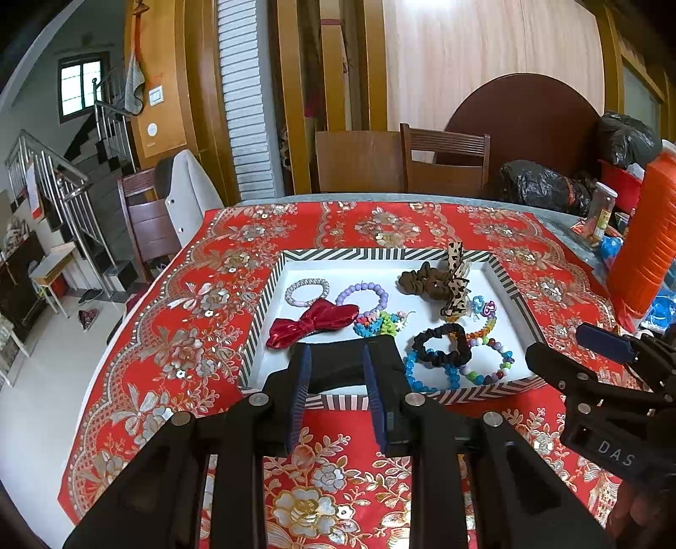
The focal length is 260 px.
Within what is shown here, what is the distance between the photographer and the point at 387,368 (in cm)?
9.7

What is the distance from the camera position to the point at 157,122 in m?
0.801

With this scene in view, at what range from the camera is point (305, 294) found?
14.07 inches

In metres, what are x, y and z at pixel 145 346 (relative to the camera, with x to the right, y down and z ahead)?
(-0.275, 0.089, 0.288)

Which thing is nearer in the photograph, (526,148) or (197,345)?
(197,345)

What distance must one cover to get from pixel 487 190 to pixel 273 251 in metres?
0.919

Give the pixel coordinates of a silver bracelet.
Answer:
(306,292)

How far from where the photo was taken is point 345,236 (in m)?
0.485

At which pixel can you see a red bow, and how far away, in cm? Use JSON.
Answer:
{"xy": [313, 323], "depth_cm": 29.0}

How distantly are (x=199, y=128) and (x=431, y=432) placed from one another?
126.6cm

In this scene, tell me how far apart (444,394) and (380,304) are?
0.499ft

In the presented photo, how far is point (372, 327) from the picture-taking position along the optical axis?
293 millimetres

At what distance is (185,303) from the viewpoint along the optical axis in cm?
35.6

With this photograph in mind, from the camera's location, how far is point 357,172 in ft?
3.300

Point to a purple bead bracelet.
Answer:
(363, 294)

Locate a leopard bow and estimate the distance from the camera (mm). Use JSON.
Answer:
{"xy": [457, 289], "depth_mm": 287}

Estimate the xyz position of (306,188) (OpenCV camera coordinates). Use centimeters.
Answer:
(-14.7, -44.2, 114.3)

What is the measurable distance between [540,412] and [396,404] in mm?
250

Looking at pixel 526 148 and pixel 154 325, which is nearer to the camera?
pixel 154 325

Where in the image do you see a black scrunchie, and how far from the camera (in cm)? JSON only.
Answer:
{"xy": [442, 349], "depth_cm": 27.4}

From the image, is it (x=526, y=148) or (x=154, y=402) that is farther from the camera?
(x=526, y=148)

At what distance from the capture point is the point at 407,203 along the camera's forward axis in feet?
1.891
